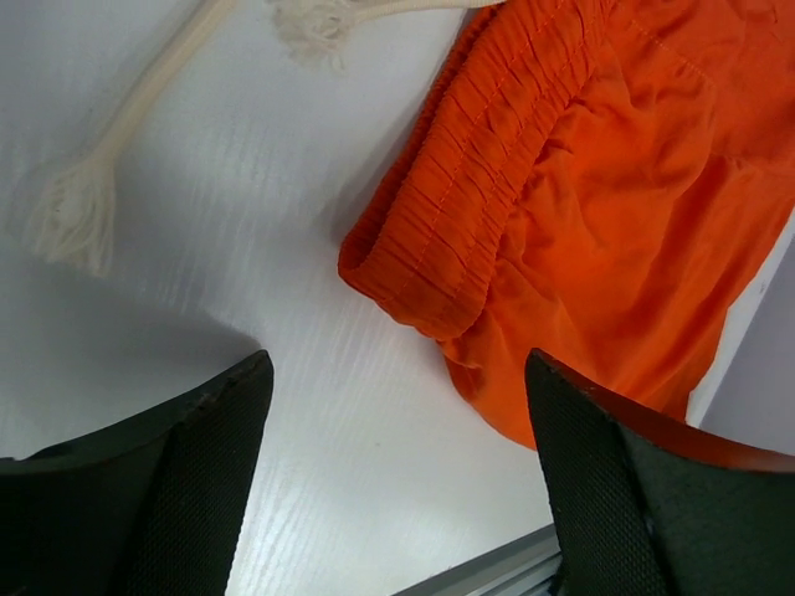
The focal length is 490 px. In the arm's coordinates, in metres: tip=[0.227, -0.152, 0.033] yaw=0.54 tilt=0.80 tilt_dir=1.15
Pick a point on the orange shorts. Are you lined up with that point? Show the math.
Orange shorts: pixel (586, 195)
Going straight down, the gripper lands at: (342, 323)
Error right in the image ~ 0.123 m
Error up in the image ~ 0.026 m
Image right, in the arm's axes = (cos(yaw), sin(yaw)) = (cos(0.54), sin(0.54)) = (0.858, 0.514)
Image up, in the arm's axes = (-sin(yaw), cos(yaw)) = (-0.514, 0.858)
Move = error right * image right + error up * image up = 0.123 * (0.858, 0.514) + 0.026 * (-0.514, 0.858) = (0.092, 0.086) m
New position = tip + move = (0.227, -0.152) + (0.092, 0.086) = (0.319, -0.066) m
Length of the move = sqrt(0.092**2 + 0.086**2) = 0.126 m
Lined up (within 0.02 m)? 0.126 >= 0.02, so no
